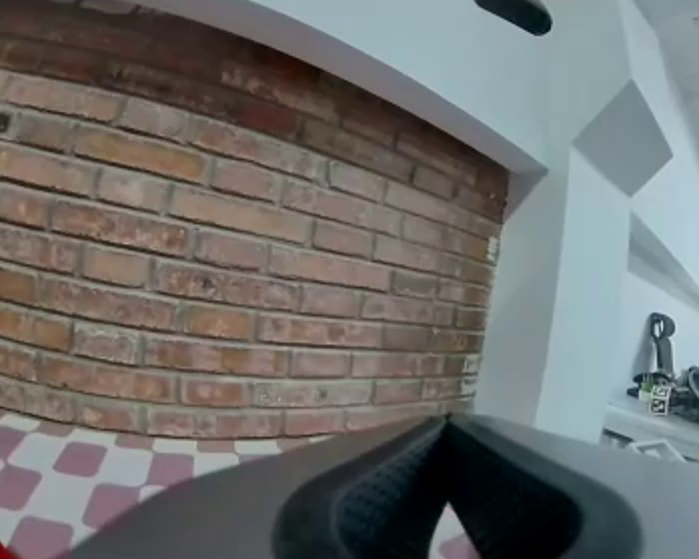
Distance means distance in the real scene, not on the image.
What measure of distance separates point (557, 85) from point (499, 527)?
0.913 meters

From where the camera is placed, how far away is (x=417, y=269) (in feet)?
2.103

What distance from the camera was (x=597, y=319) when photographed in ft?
2.015

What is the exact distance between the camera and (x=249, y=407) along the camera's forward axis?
1.757 ft

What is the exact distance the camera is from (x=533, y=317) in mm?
595

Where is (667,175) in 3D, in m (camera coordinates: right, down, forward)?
(1.698, -0.595, 1.000)

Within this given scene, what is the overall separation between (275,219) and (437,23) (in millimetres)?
477

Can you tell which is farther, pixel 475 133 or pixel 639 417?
pixel 639 417

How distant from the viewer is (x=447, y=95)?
0.475 m

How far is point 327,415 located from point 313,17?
2.260 feet

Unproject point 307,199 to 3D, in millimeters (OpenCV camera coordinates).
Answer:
(-78, -143, 549)

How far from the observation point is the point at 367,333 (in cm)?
60.9

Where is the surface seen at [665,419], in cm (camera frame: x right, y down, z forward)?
(98.2, 49.2, 57.9)

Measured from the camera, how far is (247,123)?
49.9cm

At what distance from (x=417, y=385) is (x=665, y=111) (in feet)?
3.477

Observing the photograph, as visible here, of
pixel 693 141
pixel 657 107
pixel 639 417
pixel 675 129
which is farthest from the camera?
pixel 693 141

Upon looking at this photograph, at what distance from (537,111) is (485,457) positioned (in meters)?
0.788

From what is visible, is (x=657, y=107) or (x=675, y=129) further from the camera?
(x=675, y=129)

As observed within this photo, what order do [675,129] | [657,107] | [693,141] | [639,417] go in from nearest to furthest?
[657,107]
[639,417]
[675,129]
[693,141]

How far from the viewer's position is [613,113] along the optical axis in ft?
1.510

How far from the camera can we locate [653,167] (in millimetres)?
564

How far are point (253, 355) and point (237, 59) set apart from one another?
51.5cm

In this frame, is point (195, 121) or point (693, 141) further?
point (693, 141)
